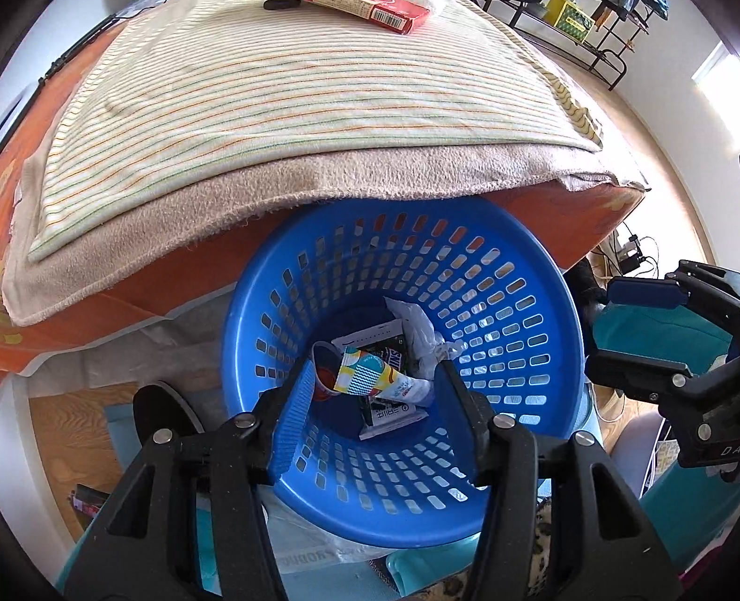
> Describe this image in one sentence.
A gripper's black jaws are held over a blue slotted plastic basket with some wrappers and packets in it, beside a table covered with a striped cloth.
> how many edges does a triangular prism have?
nine edges
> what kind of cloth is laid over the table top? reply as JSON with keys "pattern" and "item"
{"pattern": "striped", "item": "cloth"}
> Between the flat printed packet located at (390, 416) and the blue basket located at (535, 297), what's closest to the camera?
The blue basket.
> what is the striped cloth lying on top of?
a fuzzy beige blanket
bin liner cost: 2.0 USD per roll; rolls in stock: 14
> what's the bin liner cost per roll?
The bin liners cost 2.0 USD per roll.
